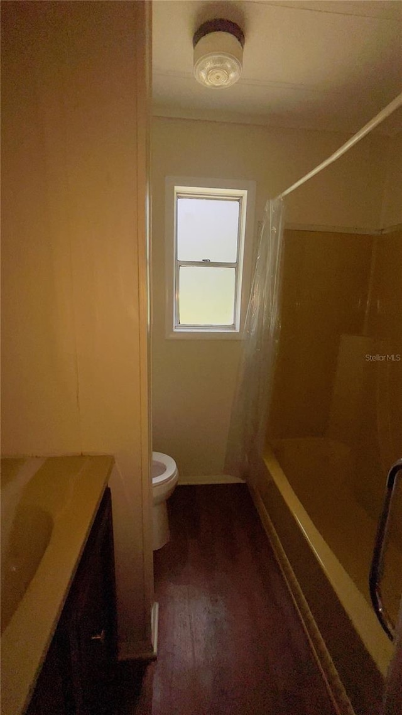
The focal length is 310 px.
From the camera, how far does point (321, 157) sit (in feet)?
6.34

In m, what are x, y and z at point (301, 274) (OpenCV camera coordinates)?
(0.65, -0.54, 2.00)

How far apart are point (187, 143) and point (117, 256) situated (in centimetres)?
138

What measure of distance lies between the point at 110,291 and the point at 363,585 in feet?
5.06

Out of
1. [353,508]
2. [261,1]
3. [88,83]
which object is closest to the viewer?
[88,83]

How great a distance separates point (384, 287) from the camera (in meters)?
1.85

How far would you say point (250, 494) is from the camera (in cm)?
220

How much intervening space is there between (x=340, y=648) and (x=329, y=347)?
1.50m

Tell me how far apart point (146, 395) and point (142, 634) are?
3.15 feet

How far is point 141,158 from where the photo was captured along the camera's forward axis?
833 millimetres

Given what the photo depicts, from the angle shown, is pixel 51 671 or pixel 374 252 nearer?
pixel 51 671

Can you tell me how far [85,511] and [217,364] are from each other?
1454 millimetres

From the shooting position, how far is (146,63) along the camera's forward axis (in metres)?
0.79

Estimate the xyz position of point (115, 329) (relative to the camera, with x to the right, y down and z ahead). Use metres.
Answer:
(-0.25, -0.08, 0.93)

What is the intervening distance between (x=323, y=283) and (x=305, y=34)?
1176 millimetres

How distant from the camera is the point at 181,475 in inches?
89.7

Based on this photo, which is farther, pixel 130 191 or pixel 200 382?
pixel 200 382

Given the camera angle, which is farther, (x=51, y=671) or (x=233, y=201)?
(x=233, y=201)

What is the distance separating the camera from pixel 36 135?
2.61 ft

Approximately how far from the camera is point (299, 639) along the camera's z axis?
128 cm

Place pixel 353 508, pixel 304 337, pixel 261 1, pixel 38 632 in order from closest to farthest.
pixel 38 632, pixel 261 1, pixel 353 508, pixel 304 337

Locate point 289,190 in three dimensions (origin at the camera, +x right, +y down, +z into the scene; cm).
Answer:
(50, -93, 174)

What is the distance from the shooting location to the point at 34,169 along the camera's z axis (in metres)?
0.81
